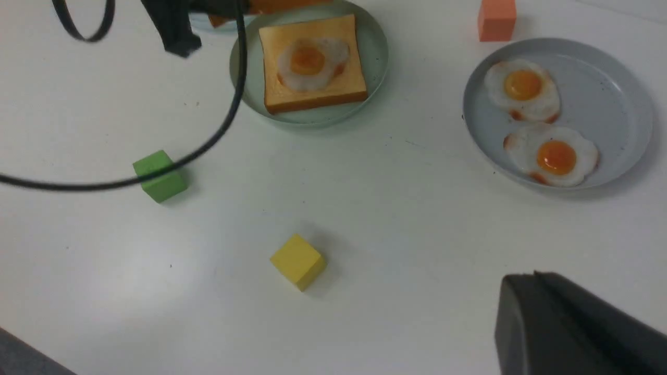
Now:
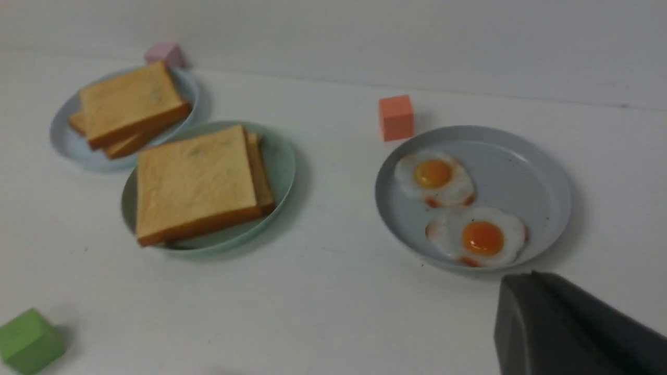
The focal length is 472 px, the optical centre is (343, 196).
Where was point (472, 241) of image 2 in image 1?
[545, 159]
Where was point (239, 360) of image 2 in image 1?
[326, 223]
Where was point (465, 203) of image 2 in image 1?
[547, 120]
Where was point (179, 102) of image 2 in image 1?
out of view
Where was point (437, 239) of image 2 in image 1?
[514, 151]
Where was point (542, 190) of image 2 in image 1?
[624, 120]
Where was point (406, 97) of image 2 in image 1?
[512, 1]
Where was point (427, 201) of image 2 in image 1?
[512, 112]
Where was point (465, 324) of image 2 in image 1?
[521, 229]
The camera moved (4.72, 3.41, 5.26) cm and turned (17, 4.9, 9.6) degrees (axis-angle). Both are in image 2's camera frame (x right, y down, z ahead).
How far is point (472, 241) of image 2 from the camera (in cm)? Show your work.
Same point in image 1: (545, 159)
Lens distortion: small
With the camera's turn undone = (545, 159) rotated by (-17, -4.9, -9.6) degrees = (504, 269)
Parallax in x = 504 − 472 = 32 px
Pixels from centre = 504 − 343 = 161 px
Depth = (focal length × move right − pixels from centre × move ahead) / parallax = (472 × 4.72 − 161 × 5.26) / 32 = (2227.84 − 846.86) / 32 = 1380.98 / 32 = 43.2 cm
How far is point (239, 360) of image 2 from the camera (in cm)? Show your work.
Same point in image 1: (326, 223)
Lens distortion: small
With the camera's turn undone = (326, 223) rotated by (-17, -4.9, -9.6) degrees = (300, 377)
Parallax in x = 300 − 239 = 61 px
Pixels from centre = 300 − 343 = -43 px
Depth = (focal length × move right − pixels from centre × move ahead) / parallax = (472 × 4.72 − (-43) × 5.26) / 61 = (2227.84 − (-226.18)) / 61 = 2454.02 / 61 = 40.2 cm
